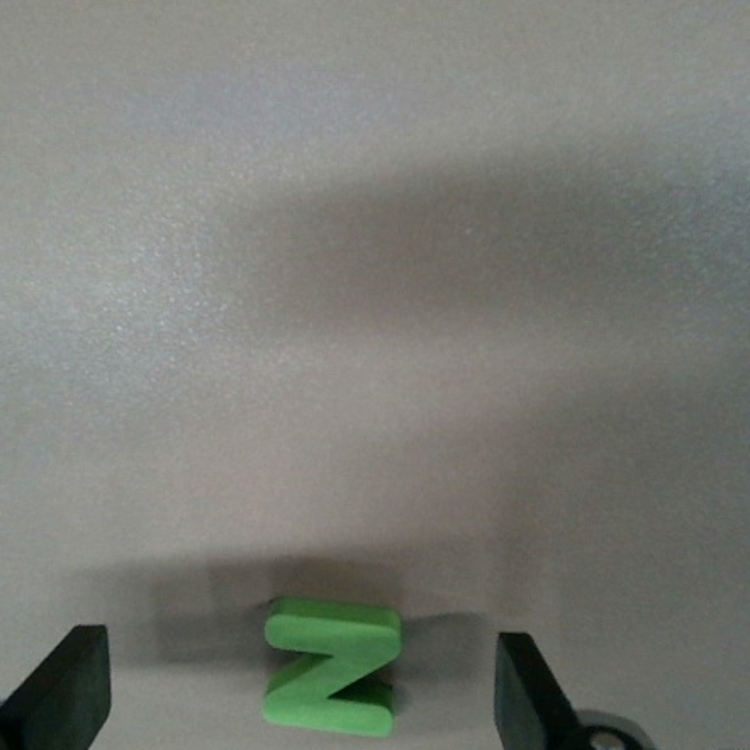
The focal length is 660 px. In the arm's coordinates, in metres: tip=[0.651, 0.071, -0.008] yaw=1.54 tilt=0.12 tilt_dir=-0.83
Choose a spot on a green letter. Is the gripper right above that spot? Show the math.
Green letter: pixel (335, 667)
Spot straight below the gripper: (303, 663)
Error right in the image ≈ 0.010 m
Error up in the image ≈ 0.007 m
Image right, in the arm's axes = (cos(yaw), sin(yaw)) = (cos(1.54), sin(1.54)) = (0.031, 1.000)
Image up, in the arm's axes = (-sin(yaw), cos(yaw)) = (-1.000, 0.031)
Move = error right × image right + error up × image up = 0.010 × (0.031, 1.000) + 0.007 × (-1.000, 0.031) = (-0.007, 0.010) m
New position = tip + move = (0.651, 0.071) + (-0.007, 0.010) = (0.644, 0.081) m
Distance to move = √((-0.007)² + 0.010²) = 0.012 m
Lined up (within 0.02 m)? 0.012 < 0.02, so yes
